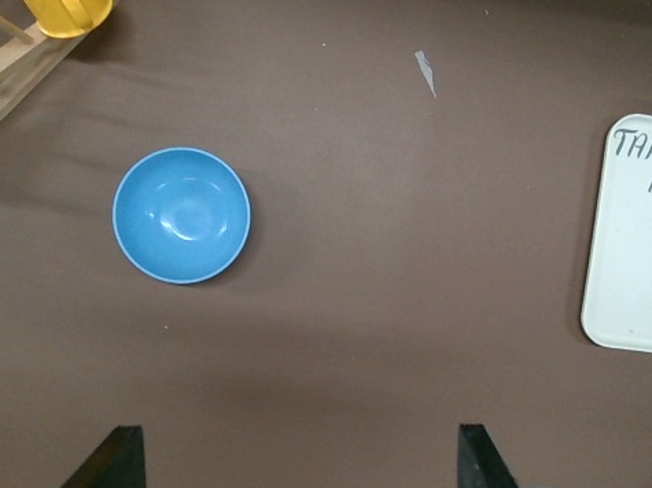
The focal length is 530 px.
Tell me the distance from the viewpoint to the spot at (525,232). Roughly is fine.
I'd say 59 centimeters.
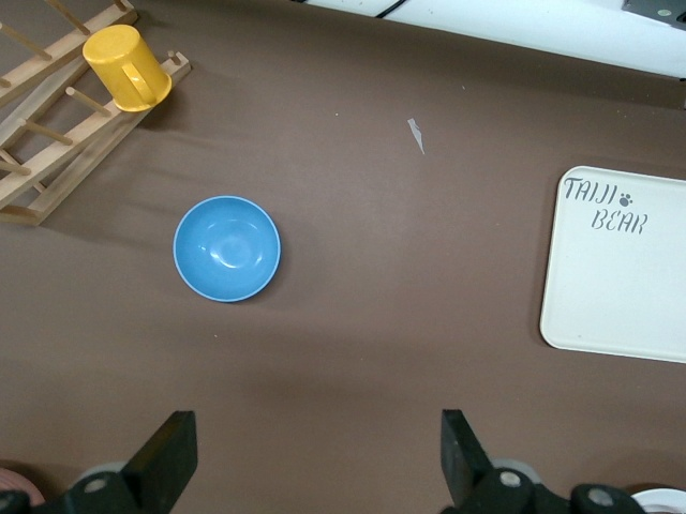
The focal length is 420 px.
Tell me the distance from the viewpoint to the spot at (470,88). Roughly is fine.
I'd say 59 centimeters.
